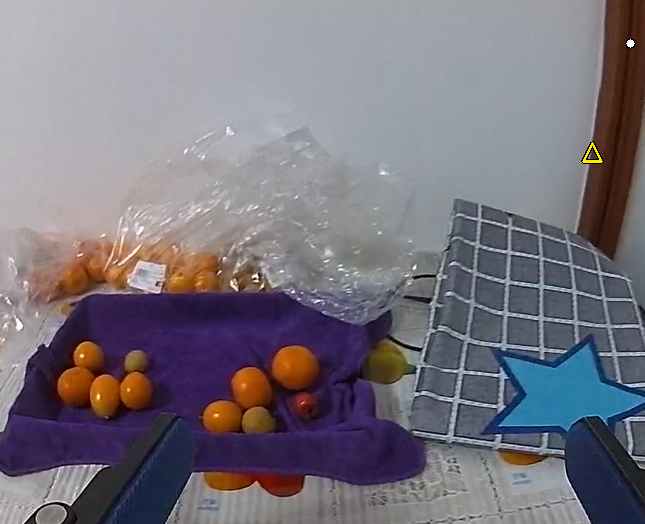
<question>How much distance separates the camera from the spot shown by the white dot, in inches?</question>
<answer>19.8</answer>
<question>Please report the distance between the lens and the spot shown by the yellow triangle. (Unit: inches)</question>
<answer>24.6</answer>
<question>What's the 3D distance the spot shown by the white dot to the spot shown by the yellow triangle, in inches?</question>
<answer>7.4</answer>
